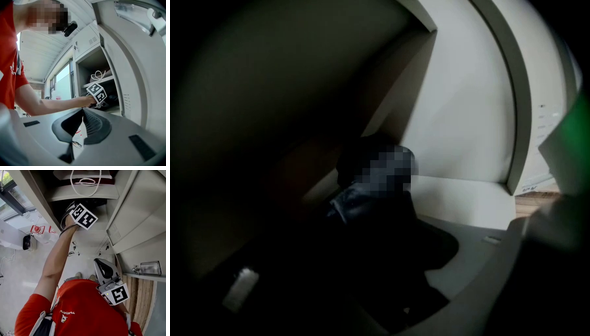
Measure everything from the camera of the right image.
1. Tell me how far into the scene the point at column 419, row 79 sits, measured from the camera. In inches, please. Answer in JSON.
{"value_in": 3.7}
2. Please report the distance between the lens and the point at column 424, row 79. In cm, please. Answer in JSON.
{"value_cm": 9.0}
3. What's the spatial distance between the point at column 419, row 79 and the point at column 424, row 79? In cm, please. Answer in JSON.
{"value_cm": 0.6}
